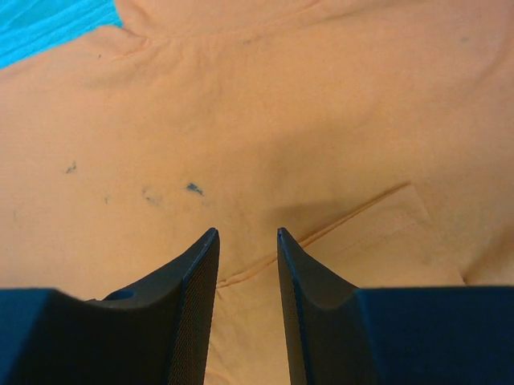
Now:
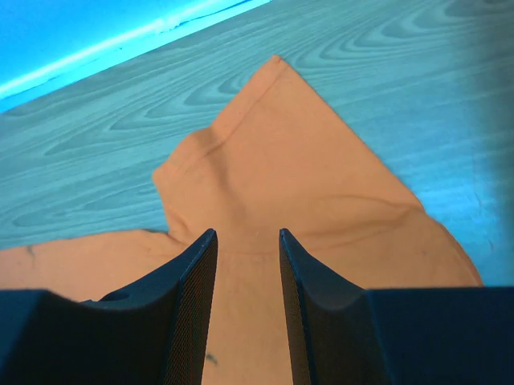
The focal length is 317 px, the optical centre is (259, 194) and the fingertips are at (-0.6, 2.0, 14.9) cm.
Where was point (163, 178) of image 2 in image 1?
out of view
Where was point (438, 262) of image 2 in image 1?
out of view
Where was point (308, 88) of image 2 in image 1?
out of view
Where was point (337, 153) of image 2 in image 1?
out of view
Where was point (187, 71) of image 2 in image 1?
out of view
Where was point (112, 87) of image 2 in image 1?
out of view
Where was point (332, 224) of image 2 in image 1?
out of view
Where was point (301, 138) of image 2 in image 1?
out of view
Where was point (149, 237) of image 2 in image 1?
[99, 43]
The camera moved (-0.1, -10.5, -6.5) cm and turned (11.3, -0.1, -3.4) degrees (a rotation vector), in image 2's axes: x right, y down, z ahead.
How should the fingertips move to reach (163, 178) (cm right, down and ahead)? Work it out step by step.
In image 1: out of view, so can't triangulate
Depth ≈ 29.2 cm
Right of the camera = (x − centre x) × depth / focal length = (163 − 259) × 29.2 / 317 = -8.8 cm
Down from the camera = (y − centre y) × depth / focal length = (178 − 194) × 29.2 / 317 = -1.5 cm
Offset = (right, down, depth) − fingertips = (-8.8, -1.5, 29.2) − (-0.6, 2.0, 14.9) = (-8.2, -3.5, 14.3) cm
Between the fingers? no
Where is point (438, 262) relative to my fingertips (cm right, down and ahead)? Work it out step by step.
In image 1: out of view, so can't triangulate
Depth ≈ 20.9 cm
Right of the camera ≈ 12.0 cm
Down from the camera ≈ 4.6 cm
Offset = (right, down, depth) − fingertips = (12.0, 4.6, 20.9) − (-0.6, 2.0, 14.9) = (12.6, 2.6, 6.0) cm
Between the fingers? no
